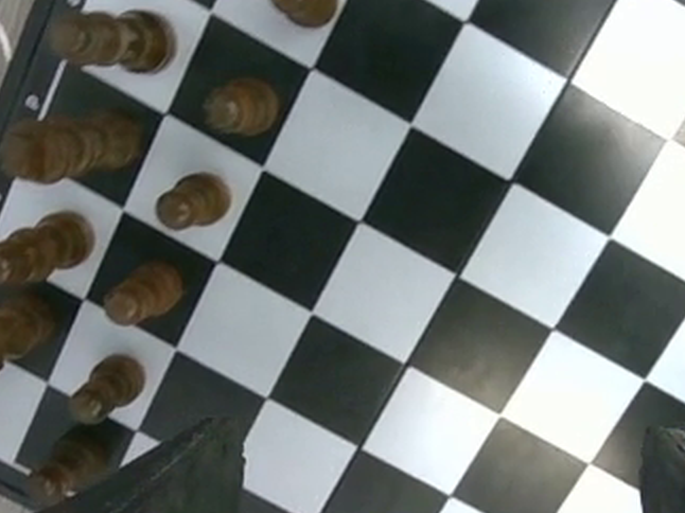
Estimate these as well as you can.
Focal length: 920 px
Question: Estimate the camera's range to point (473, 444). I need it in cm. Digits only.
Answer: 27.8

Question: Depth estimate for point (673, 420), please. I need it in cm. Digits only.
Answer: 26.5

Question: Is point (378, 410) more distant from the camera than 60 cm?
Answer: Nope

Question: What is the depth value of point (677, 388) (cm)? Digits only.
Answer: 26.2

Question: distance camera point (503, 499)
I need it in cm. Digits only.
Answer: 28.0

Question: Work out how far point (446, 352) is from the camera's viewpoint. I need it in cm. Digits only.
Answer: 27.3

